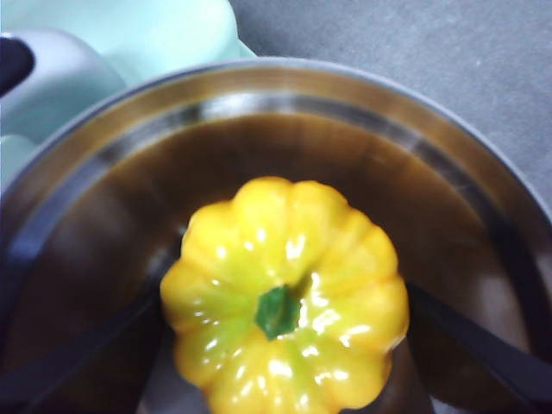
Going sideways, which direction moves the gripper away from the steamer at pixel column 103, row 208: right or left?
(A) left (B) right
B
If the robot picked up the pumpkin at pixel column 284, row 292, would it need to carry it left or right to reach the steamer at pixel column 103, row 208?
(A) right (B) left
B
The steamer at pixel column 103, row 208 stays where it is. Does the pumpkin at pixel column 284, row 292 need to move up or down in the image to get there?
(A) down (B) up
B
